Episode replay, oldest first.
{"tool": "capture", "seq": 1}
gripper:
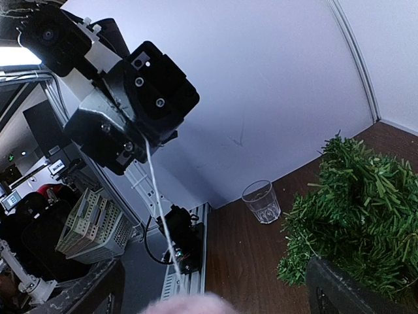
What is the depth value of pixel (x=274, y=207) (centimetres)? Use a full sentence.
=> Along the camera's viewing axis, pixel (x=274, y=207) is 53.4cm out.
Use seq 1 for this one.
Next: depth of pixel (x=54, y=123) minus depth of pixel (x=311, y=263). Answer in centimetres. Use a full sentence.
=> The front-to-back separation from pixel (x=311, y=263) back to pixel (x=54, y=123) is 64.8cm.
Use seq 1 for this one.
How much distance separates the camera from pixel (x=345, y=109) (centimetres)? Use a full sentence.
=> The distance between the lens and pixel (x=345, y=109) is 67.9cm.
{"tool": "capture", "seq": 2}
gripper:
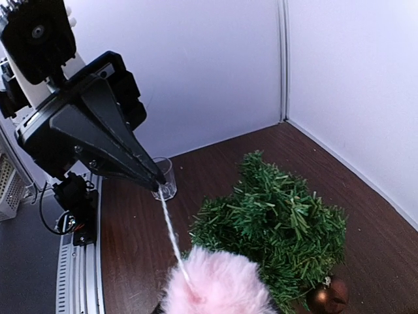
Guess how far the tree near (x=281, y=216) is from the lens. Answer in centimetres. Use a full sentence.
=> The range from the camera to the tree near (x=281, y=216) is 18.0cm.
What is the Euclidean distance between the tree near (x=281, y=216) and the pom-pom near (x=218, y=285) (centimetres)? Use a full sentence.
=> The pom-pom near (x=218, y=285) lies at a distance from the tree near (x=281, y=216) of about 13.9cm.
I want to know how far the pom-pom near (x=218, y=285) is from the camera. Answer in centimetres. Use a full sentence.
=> In camera coordinates, the pom-pom near (x=218, y=285) has a depth of 5.5cm.
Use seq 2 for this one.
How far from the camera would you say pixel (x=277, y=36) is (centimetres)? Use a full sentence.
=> The scene depth at pixel (x=277, y=36) is 68.1cm.
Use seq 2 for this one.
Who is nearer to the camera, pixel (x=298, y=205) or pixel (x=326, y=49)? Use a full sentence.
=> Of the two, pixel (x=298, y=205) and pixel (x=326, y=49), the one nearest the camera is pixel (x=298, y=205).
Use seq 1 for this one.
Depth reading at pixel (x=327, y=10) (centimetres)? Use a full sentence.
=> The distance between the lens and pixel (x=327, y=10) is 56.4cm.
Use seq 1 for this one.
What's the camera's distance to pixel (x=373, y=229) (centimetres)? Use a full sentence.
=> Looking through the camera, pixel (x=373, y=229) is about 16.3cm away.
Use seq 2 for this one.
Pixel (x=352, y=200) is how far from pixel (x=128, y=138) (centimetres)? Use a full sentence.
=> The distance from pixel (x=128, y=138) to pixel (x=352, y=200) is 54.8cm.
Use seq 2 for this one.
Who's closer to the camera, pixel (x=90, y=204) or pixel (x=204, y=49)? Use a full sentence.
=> Between pixel (x=90, y=204) and pixel (x=204, y=49), the lens is nearest to pixel (x=90, y=204).
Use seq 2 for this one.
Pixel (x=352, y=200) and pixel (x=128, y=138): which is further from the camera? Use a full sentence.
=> Ranking pixel (x=352, y=200) and pixel (x=128, y=138) by depth, the farther comes out as pixel (x=352, y=200).
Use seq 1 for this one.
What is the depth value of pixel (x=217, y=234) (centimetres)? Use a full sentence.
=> The camera sees pixel (x=217, y=234) at a depth of 61.3cm.
